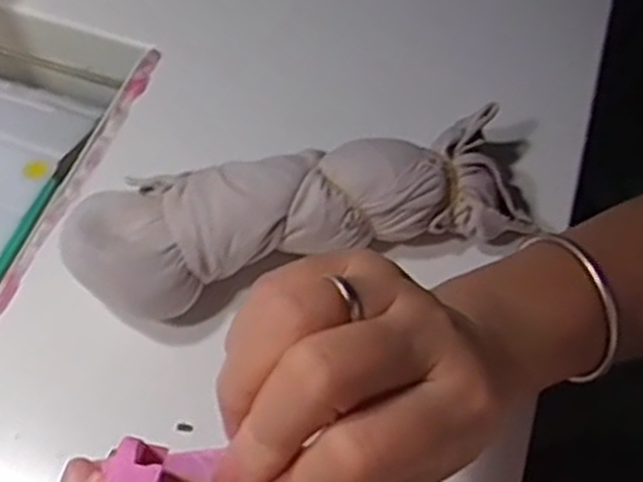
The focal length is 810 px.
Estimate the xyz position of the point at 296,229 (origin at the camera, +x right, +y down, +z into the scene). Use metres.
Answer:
(-0.011, -0.006, 0.376)

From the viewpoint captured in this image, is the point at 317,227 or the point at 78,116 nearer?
the point at 317,227

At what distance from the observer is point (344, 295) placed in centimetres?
22.3

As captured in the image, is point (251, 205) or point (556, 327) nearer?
point (556, 327)

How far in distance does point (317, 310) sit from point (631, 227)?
192mm

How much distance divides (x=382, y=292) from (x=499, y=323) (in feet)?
0.27

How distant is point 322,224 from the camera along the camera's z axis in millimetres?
378

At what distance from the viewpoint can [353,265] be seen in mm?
242

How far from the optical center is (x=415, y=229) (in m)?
0.40

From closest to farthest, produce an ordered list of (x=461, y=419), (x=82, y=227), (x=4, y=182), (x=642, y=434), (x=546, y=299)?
1. (x=461, y=419)
2. (x=546, y=299)
3. (x=82, y=227)
4. (x=4, y=182)
5. (x=642, y=434)

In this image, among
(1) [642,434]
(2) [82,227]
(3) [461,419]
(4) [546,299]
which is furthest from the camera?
(1) [642,434]

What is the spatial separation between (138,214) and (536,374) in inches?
7.25

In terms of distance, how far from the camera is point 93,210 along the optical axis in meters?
0.36

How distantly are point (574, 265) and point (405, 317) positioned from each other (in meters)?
0.13

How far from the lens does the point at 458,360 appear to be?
0.733 ft

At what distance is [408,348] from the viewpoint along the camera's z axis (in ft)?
0.71

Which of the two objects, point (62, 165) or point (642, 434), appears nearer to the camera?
point (62, 165)

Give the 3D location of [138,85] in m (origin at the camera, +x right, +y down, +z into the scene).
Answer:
(-0.103, -0.088, 0.463)

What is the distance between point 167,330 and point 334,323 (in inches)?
7.56

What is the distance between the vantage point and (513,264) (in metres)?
0.33

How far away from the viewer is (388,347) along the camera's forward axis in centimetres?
21.1

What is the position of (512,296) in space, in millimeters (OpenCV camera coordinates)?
(72, 21, 304)

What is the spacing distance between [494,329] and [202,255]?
0.453ft
